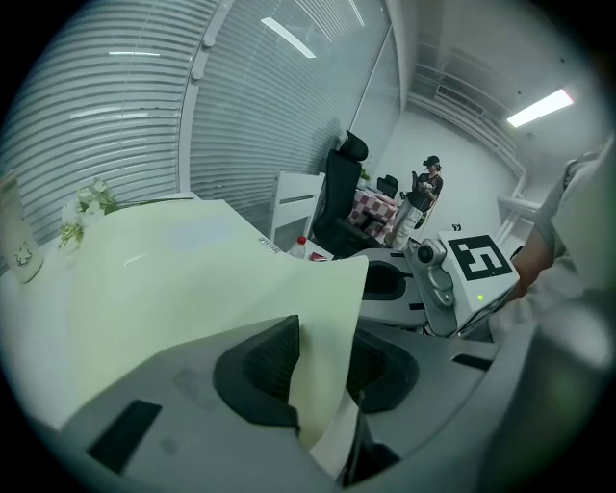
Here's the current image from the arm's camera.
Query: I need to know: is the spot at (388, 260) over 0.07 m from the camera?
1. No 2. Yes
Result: 2
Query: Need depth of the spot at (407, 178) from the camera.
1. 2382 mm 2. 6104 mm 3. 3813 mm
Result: 1
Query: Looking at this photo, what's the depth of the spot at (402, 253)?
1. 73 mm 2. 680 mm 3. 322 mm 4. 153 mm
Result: 4
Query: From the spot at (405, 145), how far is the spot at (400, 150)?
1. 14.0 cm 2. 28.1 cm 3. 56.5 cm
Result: 1
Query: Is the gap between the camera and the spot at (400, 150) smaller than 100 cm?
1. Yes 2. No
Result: 2
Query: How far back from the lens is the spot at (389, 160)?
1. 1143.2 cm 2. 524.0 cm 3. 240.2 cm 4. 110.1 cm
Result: 3
